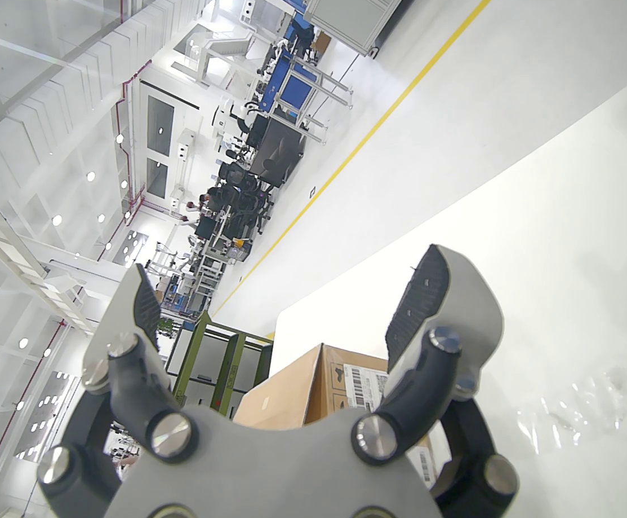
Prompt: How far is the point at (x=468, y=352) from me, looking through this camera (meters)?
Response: 0.08 meters

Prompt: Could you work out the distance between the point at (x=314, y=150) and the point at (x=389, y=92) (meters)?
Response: 1.46 meters

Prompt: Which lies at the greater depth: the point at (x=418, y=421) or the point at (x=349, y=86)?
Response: the point at (x=349, y=86)

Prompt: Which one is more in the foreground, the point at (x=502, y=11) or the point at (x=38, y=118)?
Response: the point at (x=502, y=11)

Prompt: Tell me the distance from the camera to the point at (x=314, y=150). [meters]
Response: 3.60 meters

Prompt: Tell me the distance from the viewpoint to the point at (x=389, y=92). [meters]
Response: 2.30 meters

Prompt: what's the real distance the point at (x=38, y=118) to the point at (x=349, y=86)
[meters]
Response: 3.69 meters

